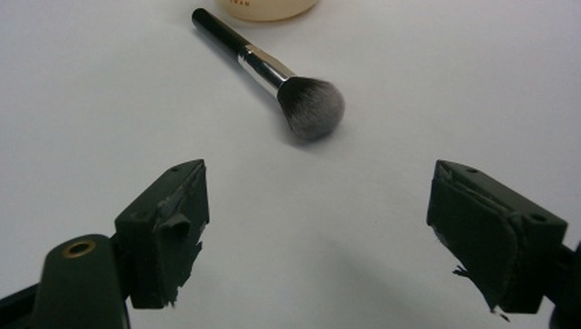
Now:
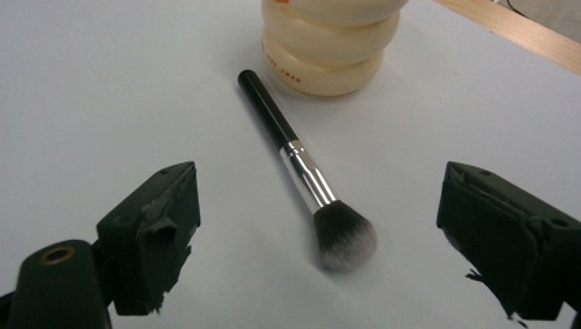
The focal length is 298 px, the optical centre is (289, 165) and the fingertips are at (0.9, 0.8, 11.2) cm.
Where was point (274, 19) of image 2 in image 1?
out of view
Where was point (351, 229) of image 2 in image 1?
[312, 86]
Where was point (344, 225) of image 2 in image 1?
[305, 85]
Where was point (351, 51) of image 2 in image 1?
out of view
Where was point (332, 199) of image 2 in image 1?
[288, 77]
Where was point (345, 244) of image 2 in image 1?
[308, 98]
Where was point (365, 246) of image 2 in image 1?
[328, 98]
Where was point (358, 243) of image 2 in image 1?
[320, 95]
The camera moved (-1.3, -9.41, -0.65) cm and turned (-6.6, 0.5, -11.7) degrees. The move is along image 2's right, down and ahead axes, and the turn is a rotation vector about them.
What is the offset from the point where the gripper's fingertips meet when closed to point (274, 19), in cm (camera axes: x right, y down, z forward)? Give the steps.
In image 1: out of view, so can't triangulate
Depth by eye ≈ 19.9 cm
Right of the camera = (x - centre x) × depth / focal length = (274 - 289) × 19.9 / 298 = -1.0 cm
Down from the camera = (y - centre y) × depth / focal length = (19 - 165) × 19.9 / 298 = -9.7 cm
Offset = (right, down, depth) - fingertips = (-1.0, -9.7, 19.9) - (0.9, 0.8, 11.2) = (-1.9, -10.5, 8.7) cm
Between the fingers? no
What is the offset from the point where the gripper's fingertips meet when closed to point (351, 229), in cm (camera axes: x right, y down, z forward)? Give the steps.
In image 1: (312, 86)
Lens distortion: small
Corrected for the turn = (312, 86) rotated by (6.6, -0.5, 11.7) degrees = (330, 55)
Shift in y = 55 - 229 = -174 px
Pixels from centre = 55 - 165 = -110 px
Depth = (focal length × move down - pixels from centre × move ahead) / shift = (298 × (-9.41) - (-110) × (-0.65)) / (-174) = (-2804.18 - 71.5) / (-174) = -2875.68 / (-174) = 16.5 cm
Right of the camera = (x - centre x) × depth / focal length = (351 - 289) × 16.5 / 298 = 3.4 cm
Down from the camera = (y - centre y) × depth / focal length = (229 - 165) × 16.5 / 298 = 3.5 cm
Offset = (right, down, depth) - fingertips = (3.4, 3.5, 16.5) - (0.9, 0.8, 11.2) = (2.5, 2.7, 5.3) cm
Between the fingers? no
